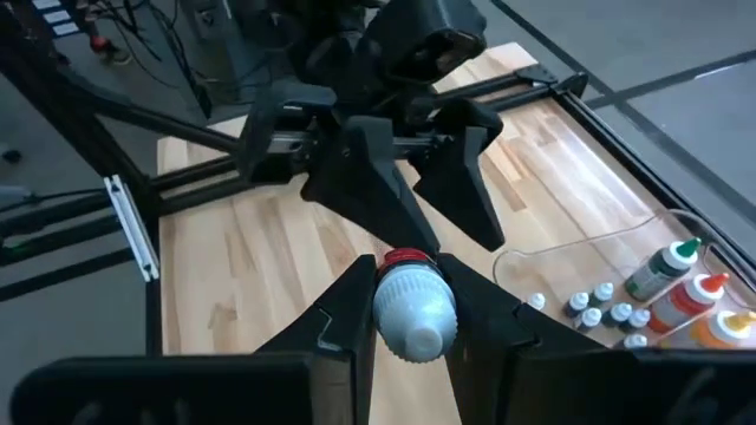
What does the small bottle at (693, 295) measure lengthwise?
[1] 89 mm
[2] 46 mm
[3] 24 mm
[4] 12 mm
[1]
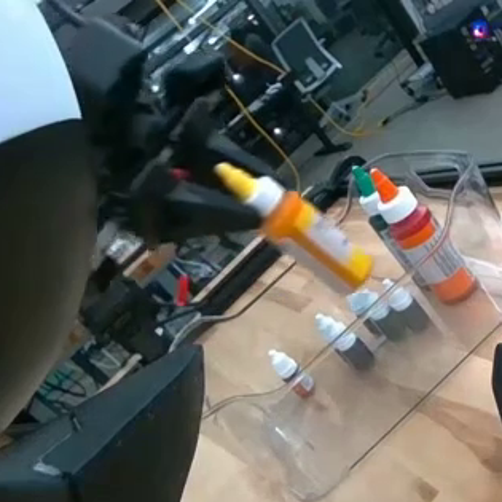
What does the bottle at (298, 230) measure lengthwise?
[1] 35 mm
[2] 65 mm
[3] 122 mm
[3]
